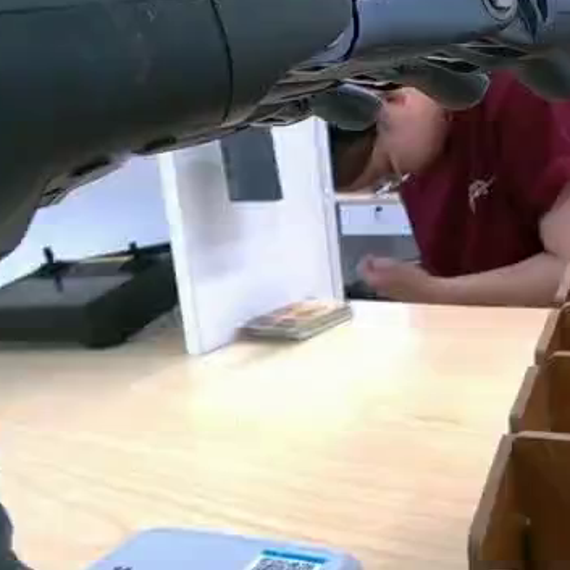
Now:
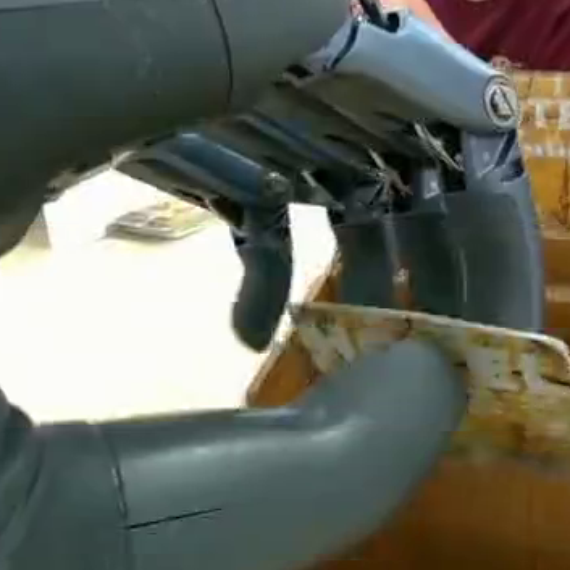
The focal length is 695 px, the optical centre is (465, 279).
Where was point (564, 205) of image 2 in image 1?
out of view
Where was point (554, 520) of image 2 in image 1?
out of view
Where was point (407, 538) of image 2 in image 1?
out of view
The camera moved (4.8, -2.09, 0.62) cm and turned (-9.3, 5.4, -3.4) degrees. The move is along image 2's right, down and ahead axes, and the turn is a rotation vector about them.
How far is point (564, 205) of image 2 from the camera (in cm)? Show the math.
In image 1: out of view, so can't triangulate
Depth ≈ 21.0 cm
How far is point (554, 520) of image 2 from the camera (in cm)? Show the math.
In image 1: out of view, so can't triangulate
Depth ≈ 14.5 cm
